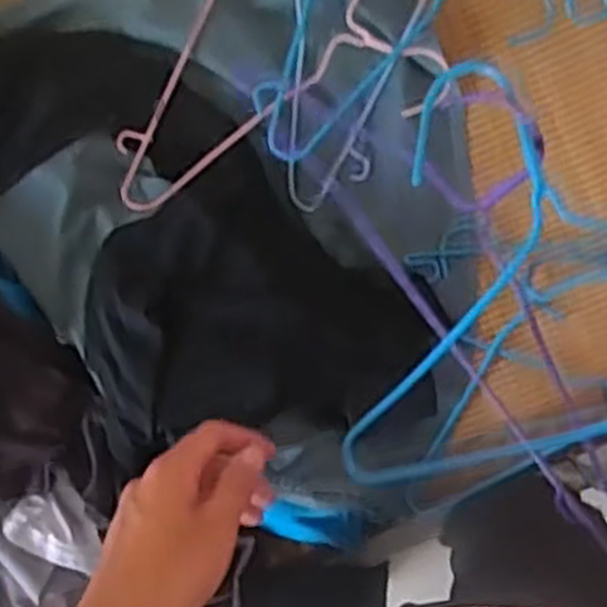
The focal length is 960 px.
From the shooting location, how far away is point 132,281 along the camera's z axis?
82.9 cm

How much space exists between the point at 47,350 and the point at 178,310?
0.14 m

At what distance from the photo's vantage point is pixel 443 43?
0.90 metres

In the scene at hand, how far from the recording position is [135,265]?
0.83 m

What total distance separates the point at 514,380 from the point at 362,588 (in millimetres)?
302

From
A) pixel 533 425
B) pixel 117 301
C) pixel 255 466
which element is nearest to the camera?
pixel 255 466

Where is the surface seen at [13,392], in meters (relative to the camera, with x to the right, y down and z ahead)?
(-0.264, 0.081, 0.857)

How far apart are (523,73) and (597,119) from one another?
8.2 centimetres

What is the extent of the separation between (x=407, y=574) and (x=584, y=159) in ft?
1.83

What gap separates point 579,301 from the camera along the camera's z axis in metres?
0.92

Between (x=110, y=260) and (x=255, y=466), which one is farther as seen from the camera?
(x=110, y=260)

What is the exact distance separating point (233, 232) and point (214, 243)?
0.065 feet

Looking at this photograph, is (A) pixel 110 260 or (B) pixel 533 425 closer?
(A) pixel 110 260

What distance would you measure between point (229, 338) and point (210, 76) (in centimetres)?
24.7

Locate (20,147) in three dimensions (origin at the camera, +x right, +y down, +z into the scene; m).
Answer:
(-0.263, -0.144, 0.894)

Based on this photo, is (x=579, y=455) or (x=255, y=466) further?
(x=579, y=455)

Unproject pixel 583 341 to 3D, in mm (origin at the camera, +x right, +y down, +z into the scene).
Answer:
(269, 38, 930)

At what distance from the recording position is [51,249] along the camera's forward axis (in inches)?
33.93

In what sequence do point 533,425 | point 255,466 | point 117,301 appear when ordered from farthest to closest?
point 533,425, point 117,301, point 255,466

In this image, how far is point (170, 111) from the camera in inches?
35.13

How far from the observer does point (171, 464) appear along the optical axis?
19.51 inches

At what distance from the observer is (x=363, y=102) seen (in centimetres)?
89.4

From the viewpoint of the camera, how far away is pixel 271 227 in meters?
0.87
